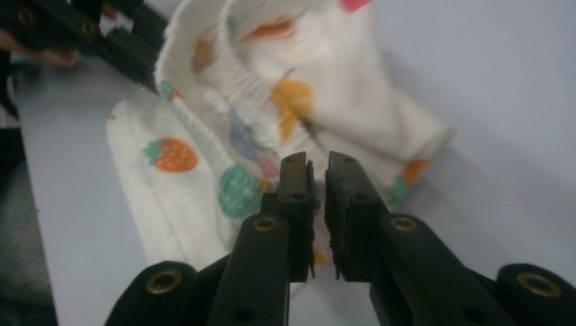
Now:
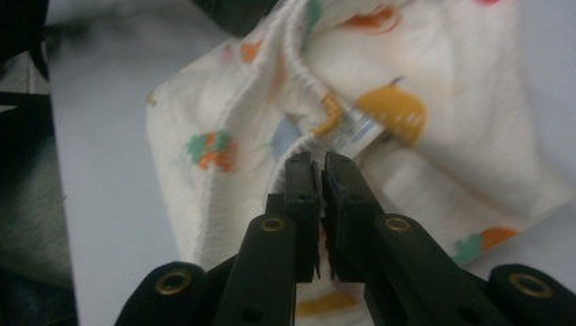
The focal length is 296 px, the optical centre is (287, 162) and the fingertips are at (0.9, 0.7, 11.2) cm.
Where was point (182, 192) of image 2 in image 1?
[142, 190]
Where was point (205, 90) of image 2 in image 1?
[160, 103]
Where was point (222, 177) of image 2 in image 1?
[179, 175]
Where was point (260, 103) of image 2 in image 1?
[208, 106]
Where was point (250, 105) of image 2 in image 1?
[201, 109]
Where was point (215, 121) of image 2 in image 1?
[170, 128]
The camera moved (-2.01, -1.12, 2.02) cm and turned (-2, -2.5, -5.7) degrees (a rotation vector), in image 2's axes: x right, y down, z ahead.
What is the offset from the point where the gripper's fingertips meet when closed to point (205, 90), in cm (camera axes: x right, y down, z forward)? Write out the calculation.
Same point in image 1: (160, 103)
Lens distortion: small
Without the rotation = (160, 103) rotated by (2, 2.5, 5.7) degrees = (181, 82)
Disparity in x = 181 - 205 = -24 px
Pixels from centre = 181 - 287 = -106 px
Depth = (focal length · move right - pixels from centre · move ahead) / disparity = (296 · (-2.01) - (-106) · 2.02) / (-24) = (-594.96 - (-214.12)) / (-24) = -380.84 / (-24) = 15.9 cm
Right of the camera = (x - centre x) · depth / focal length = (205 - 287) · 15.9 / 296 = -4.4 cm
Down from the camera = (y - centre y) · depth / focal length = (90 - 162) · 15.9 / 296 = -3.9 cm
Offset = (right, down, depth) - fingertips = (-4.4, -3.9, 15.9) - (0.9, 0.7, 11.2) = (-5.3, -4.6, 4.7) cm
Would the fingertips close on that exact spot? no
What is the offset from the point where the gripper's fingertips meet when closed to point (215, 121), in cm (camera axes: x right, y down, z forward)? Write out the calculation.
Same point in image 1: (170, 128)
Lens distortion: small
Without the rotation = (170, 128) rotated by (2, 2.5, 5.7) degrees = (188, 107)
Disparity in x = 188 - 215 = -27 px
Pixels from centre = 188 - 287 = -99 px
Depth = (focal length · move right - pixels from centre · move ahead) / disparity = (296 · (-2.01) - (-99) · 2.02) / (-27) = (-594.96 - (-199.98)) / (-27) = -394.98 / (-27) = 14.6 cm
Right of the camera = (x - centre x) · depth / focal length = (215 - 287) · 14.6 / 296 = -3.6 cm
Down from the camera = (y - centre y) · depth / focal length = (121 - 162) · 14.6 / 296 = -2.0 cm
Offset = (right, down, depth) - fingertips = (-3.6, -2.0, 14.6) - (0.9, 0.7, 11.2) = (-4.5, -2.7, 3.4) cm
Would the fingertips close on that exact spot? no
